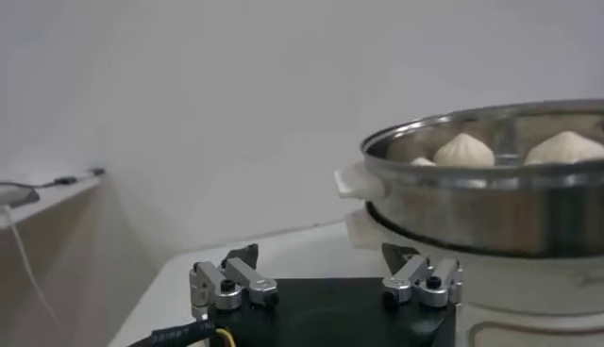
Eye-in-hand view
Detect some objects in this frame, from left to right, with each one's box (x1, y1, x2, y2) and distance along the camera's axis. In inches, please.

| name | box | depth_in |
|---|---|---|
| black cable | [0, 168, 106, 189] | 24.7 |
| gray device | [0, 186, 40, 208] | 18.8 |
| white electric cooker | [335, 100, 604, 347] | 8.9 |
| metal steamer pot | [336, 100, 604, 258] | 8.8 |
| white steamed bun | [433, 133, 495, 167] | 15.6 |
| white steamed bun | [525, 131, 604, 164] | 12.7 |

